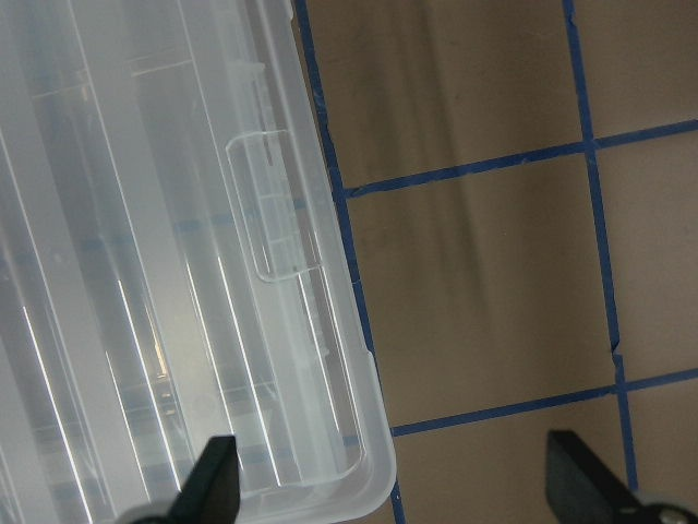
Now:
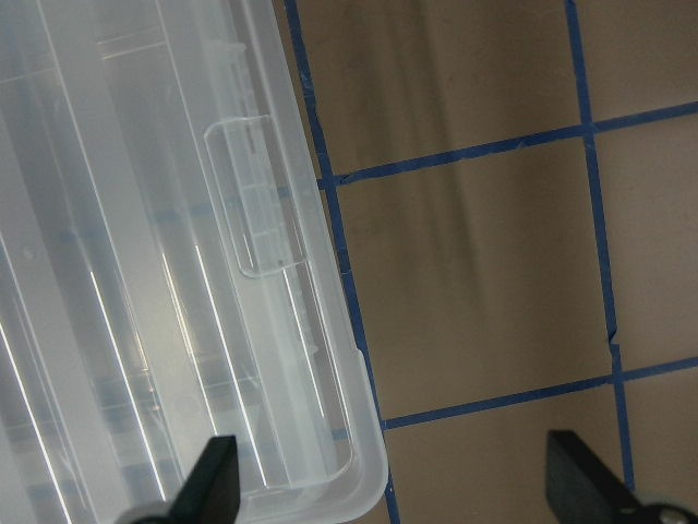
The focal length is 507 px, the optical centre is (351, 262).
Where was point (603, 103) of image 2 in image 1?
[604, 120]
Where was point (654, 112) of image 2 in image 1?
[653, 131]
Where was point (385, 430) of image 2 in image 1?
[393, 436]
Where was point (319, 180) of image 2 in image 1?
[331, 192]
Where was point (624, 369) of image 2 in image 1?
[627, 379]
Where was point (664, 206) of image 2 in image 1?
[664, 220]
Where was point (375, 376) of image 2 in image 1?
[384, 382]
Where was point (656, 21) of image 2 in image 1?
[653, 44]
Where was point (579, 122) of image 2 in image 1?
[581, 139]
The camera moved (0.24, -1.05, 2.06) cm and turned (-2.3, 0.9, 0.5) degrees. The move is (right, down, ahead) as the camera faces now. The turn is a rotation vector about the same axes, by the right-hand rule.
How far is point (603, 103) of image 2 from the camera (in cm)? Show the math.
Same point in image 1: (604, 120)
Lens distortion: small
With the camera's turn undone = (604, 120) rotated by (2.3, -0.9, -0.5) degrees = (596, 97)
Parallax in x = 596 − 603 = -7 px, too small to triangulate
Depth ≈ 45.3 cm
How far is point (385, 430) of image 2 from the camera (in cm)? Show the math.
Same point in image 1: (393, 436)
Lens distortion: small
With the camera's turn undone = (393, 436) rotated by (2.3, -0.9, -0.5) degrees = (386, 413)
Parallax in y = 413 − 430 = -17 px
Pixels from centre = 413 − 262 = 151 px
Depth = (focal length × move down − pixels from centre × move ahead) ÷ parallax = (507 × (-1.05) − 151 × 2.06) ÷ (-17) = (-532.35 − 311.06) ÷ (-17) = -843.41 ÷ (-17) = 49.6 cm
